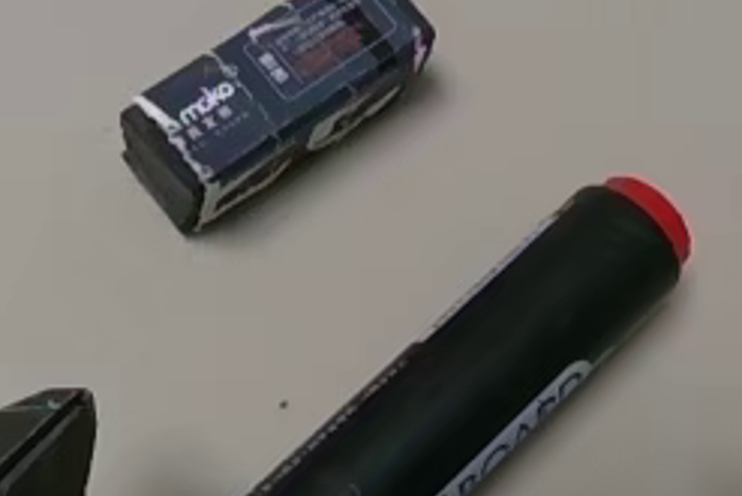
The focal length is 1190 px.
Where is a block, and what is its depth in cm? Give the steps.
Pixel: (274, 94)
Edge pixels: (143, 180), (411, 4)
Size in pixels = sqrt((411 - 143)^2 + (180 - 4)^2) = 321 px
Physical size ≈ 4.5 cm
Depth = focal length * physical size / size in pixels = 1190 * 4.5 / 321 = 16.7 cm
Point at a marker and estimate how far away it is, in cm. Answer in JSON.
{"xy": [389, 443], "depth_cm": 14.3}
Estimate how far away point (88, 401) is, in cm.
12.1
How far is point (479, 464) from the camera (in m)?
0.148
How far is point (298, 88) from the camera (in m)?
0.157
